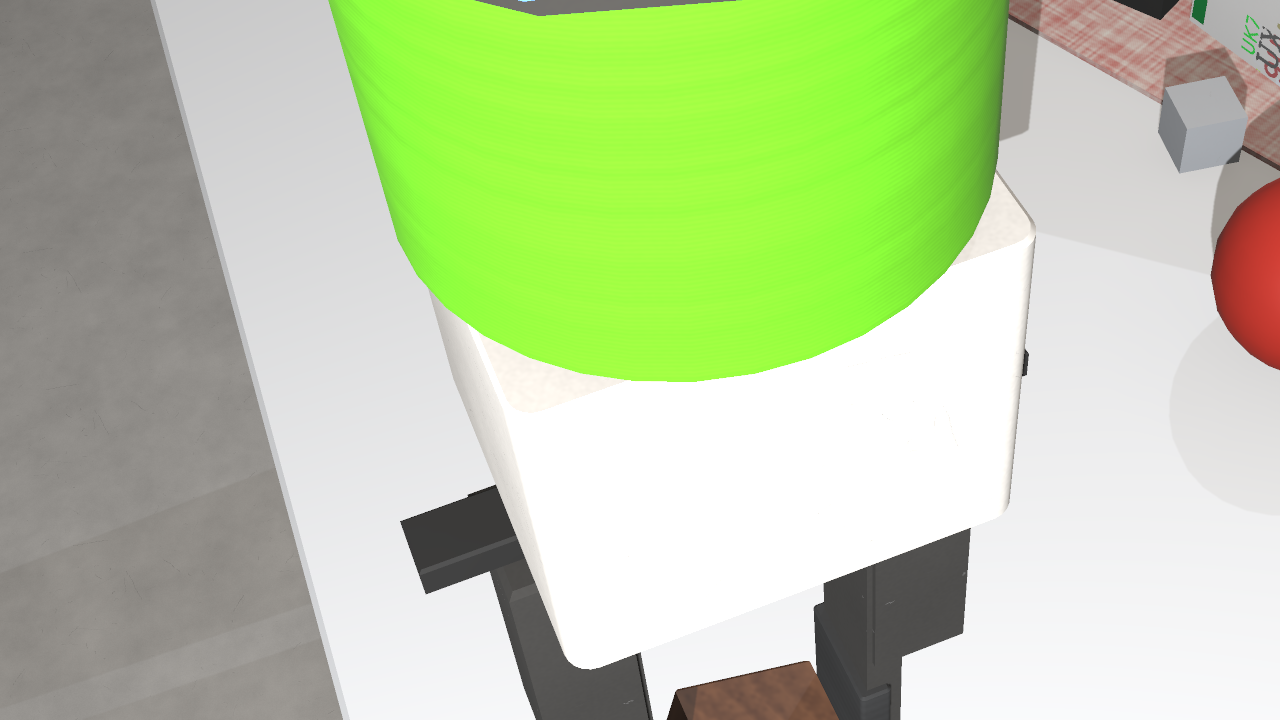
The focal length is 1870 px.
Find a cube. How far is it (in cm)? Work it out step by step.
Location: (1202, 124)
Edges: (1159, 132), (1246, 115)
Size in pixels = √((1246 - 1159)² + (132 - 115)²) = 89 px
True size ≈ 3.0 cm
Distance = focal length × true size / size in pixels = 1870 × 3.0 / 89 = 63.0 cm
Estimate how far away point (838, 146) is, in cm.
18.1
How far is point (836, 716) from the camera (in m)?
0.351
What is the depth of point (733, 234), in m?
0.185
